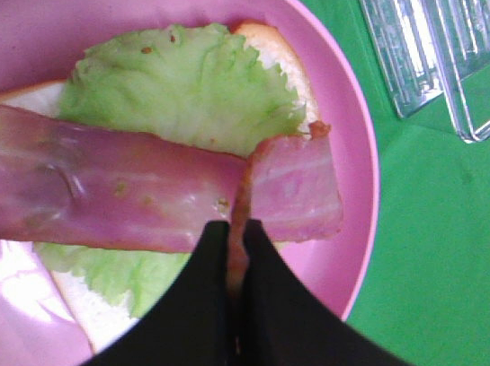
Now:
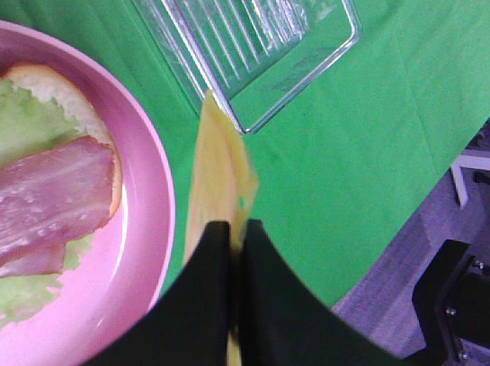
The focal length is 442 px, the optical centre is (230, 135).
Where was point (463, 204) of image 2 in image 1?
out of view
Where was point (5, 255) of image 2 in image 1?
hidden
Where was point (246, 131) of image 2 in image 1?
[474, 134]
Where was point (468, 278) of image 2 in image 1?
out of view
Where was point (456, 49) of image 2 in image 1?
out of view
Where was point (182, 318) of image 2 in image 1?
on the gripper
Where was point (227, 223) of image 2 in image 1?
on the gripper
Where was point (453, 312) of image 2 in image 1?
out of view
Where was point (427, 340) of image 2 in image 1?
out of view
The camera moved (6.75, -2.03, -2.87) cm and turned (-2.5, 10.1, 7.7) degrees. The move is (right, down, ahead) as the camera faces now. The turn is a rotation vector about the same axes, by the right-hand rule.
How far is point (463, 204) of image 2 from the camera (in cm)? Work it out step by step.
Same point in image 1: out of view, so can't triangulate
Estimated depth ~ 195.1 cm
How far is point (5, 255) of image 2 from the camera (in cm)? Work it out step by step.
Same point in image 1: hidden, so can't triangulate
Estimated depth ~ 20.3 cm
